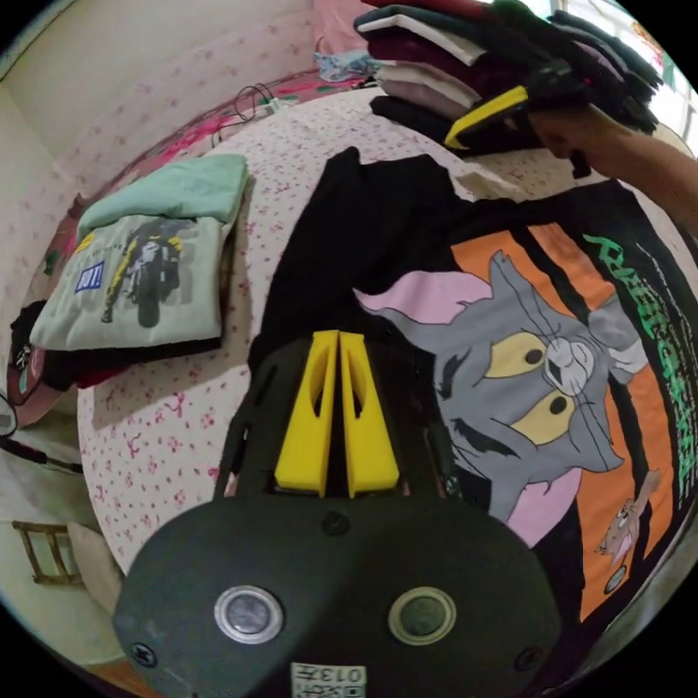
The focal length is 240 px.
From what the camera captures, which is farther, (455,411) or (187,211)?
(187,211)

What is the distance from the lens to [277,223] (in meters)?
0.286

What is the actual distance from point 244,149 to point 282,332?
0.526m

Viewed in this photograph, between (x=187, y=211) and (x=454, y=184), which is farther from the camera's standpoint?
(x=454, y=184)

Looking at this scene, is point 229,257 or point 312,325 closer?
point 312,325

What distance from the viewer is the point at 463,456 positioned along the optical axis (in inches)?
6.45

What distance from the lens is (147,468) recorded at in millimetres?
199

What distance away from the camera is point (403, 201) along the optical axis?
24.7cm

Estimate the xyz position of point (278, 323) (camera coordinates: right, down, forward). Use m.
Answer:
(-0.067, -0.024, 0.221)

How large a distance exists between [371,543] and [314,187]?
1.259ft

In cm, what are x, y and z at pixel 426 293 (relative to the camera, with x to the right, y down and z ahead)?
(7.2, -5.1, 21.4)

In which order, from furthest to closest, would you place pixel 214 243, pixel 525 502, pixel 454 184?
1. pixel 454 184
2. pixel 214 243
3. pixel 525 502

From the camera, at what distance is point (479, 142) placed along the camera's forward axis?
0.851 ft

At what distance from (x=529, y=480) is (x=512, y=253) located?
0.715ft

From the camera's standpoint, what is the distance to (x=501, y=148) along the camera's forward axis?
0.894 ft

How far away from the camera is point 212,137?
72.4cm

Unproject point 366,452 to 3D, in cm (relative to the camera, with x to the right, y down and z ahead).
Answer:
(0.5, 3.1, 7.0)

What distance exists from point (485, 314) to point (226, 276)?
290 mm

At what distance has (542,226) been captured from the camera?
0.711 feet

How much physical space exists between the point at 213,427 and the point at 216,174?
0.354 metres

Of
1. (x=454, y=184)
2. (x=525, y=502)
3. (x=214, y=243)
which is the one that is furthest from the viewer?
(x=454, y=184)

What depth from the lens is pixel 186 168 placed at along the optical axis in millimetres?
264

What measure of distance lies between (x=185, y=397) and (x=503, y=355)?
12.35 inches
